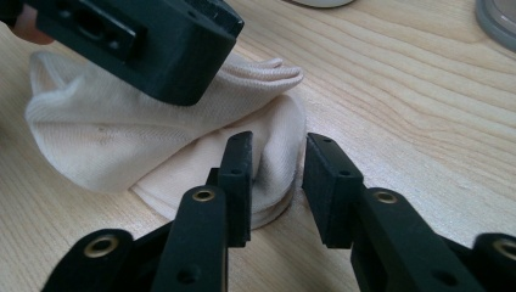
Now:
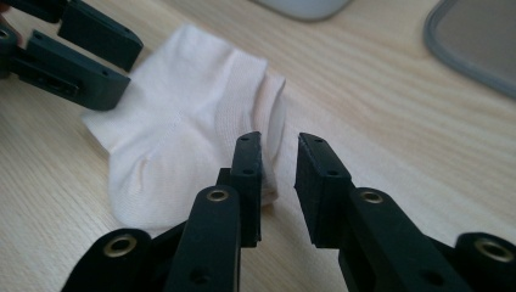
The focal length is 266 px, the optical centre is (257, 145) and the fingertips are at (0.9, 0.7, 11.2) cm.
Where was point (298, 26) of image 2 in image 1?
[315, 14]
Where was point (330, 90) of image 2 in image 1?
[361, 90]
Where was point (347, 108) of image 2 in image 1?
[385, 112]
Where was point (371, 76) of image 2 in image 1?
[412, 69]
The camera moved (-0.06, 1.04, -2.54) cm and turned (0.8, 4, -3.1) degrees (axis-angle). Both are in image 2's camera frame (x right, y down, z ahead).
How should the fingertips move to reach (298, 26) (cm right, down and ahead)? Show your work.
In image 1: (315, 14)
Lens distortion: small
With the camera's turn undone = (315, 14) rotated by (-0.8, -4, 3.1) degrees = (302, 23)
Disparity in x = 302 - 298 = 4 px, too small to triangulate
Depth ≈ 18.6 cm
Right of the camera = (x - centre x) * depth / focal length = (298 - 257) * 18.6 / 266 = 2.9 cm
Down from the camera = (y - centre y) * depth / focal length = (26 - 145) * 18.6 / 266 = -8.3 cm
Offset = (right, down, depth) - fingertips = (2.9, -8.3, 18.6) - (0.9, 0.7, 11.2) = (2.0, -9.0, 7.4) cm
Between the fingers? no
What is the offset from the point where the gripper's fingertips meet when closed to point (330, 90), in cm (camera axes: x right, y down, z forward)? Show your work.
In image 1: (361, 90)
Lens distortion: small
With the camera's turn undone = (361, 90) rotated by (-0.8, -4, 3.1) degrees = (343, 100)
Disparity in x = 343 - 330 = 13 px
Pixels from centre = 343 - 257 = 86 px
Depth = (focal length * move right - pixels from centre * move ahead) / disparity = (266 * (-0.06) - 86 * (-2.54)) / 13 = (-15.96 - (-218.44)) / 13 = 202.48 / 13 = 15.6 cm
Right of the camera = (x - centre x) * depth / focal length = (330 - 257) * 15.6 / 266 = 4.3 cm
Down from the camera = (y - centre y) * depth / focal length = (90 - 145) * 15.6 / 266 = -3.2 cm
Offset = (right, down, depth) - fingertips = (4.3, -3.2, 15.6) - (0.9, 0.7, 11.2) = (3.4, -3.9, 4.4) cm
Between the fingers? no
